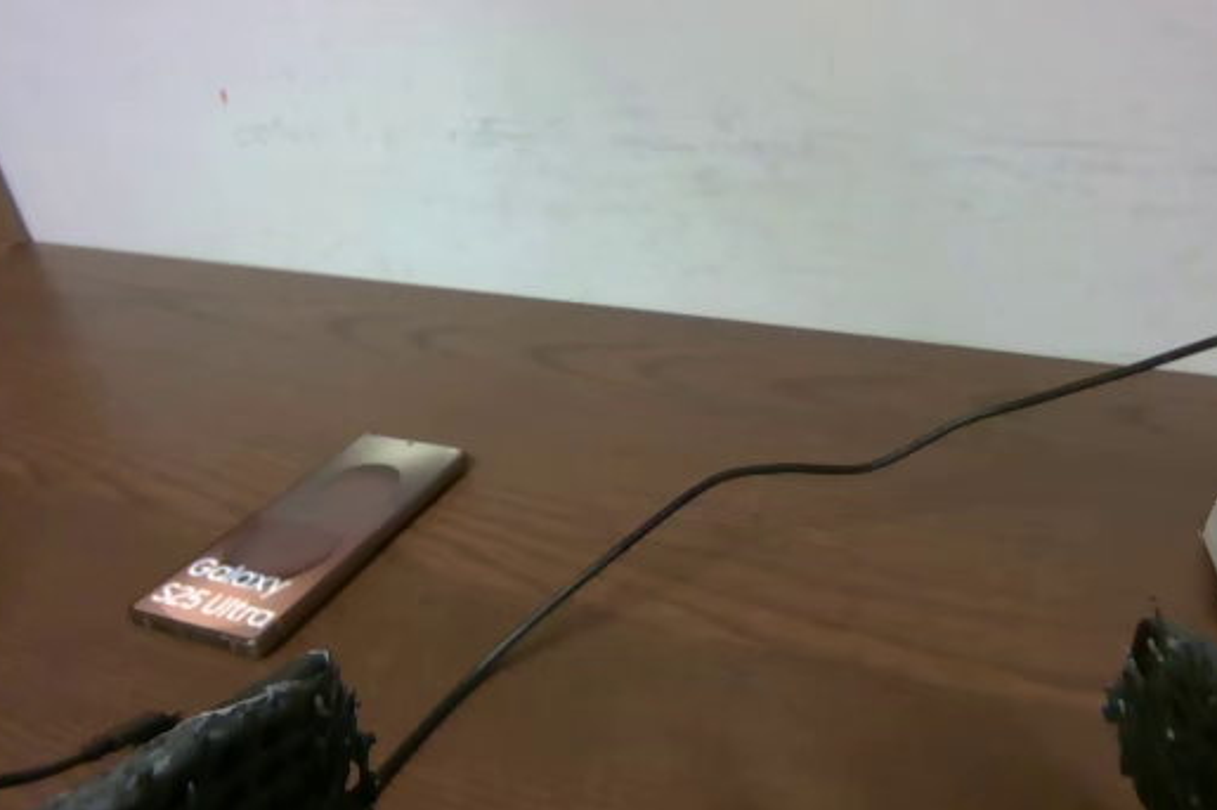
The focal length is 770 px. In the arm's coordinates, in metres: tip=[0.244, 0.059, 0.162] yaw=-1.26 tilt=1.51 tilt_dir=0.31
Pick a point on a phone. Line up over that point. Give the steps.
Phone: pixel (239, 598)
Where the gripper would land: below the picture
Error right in the picture ≈ -0.214 m
Error up in the picture ≈ 0.196 m
Picture right, in the arm's axes = (cos(yaw), sin(yaw)) = (cos(-1.26), sin(-1.26)) = (0.306, -0.952)
Picture up, in the arm's axes = (-sin(yaw), cos(yaw)) = (0.952, 0.306)
Move = error right × picture right + error up × picture up = -0.214 × (0.306, -0.952) + 0.196 × (0.952, 0.306) = (0.121, 0.264) m
Target = tip + move = (0.244, 0.059) + (0.121, 0.264) = (0.365, 0.323) m
Distance to move = √(0.121² + 0.264²) = 0.290 m
Lined up already (within 0.02 m)? 0.290 ≥ 0.02, so no
